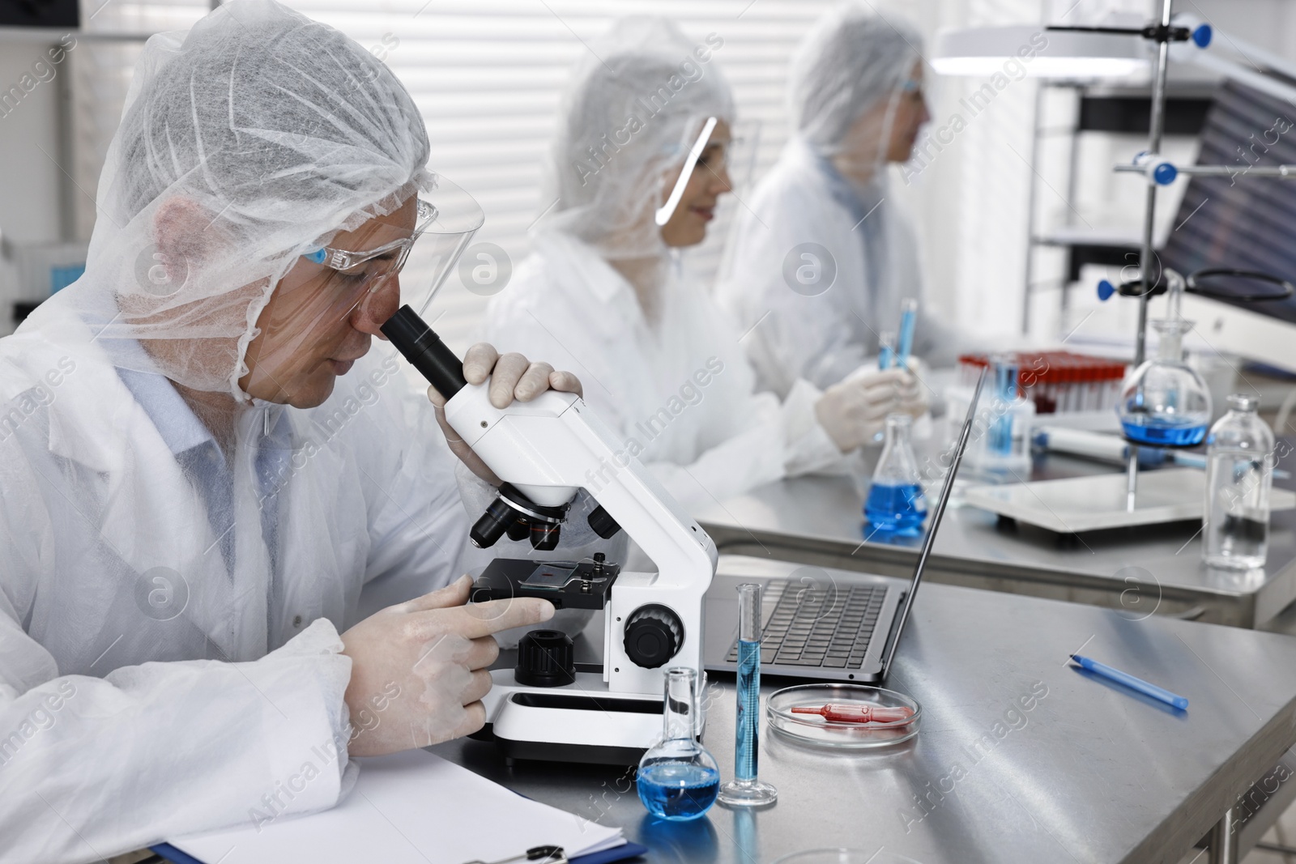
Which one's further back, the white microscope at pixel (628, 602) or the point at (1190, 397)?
the point at (1190, 397)
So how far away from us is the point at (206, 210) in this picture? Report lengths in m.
1.32 m
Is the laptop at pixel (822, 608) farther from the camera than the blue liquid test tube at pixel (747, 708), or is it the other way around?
the laptop
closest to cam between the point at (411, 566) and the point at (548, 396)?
the point at (548, 396)
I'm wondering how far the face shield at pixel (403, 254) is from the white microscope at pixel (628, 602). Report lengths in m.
0.31 m
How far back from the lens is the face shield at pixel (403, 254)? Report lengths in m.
1.40 m
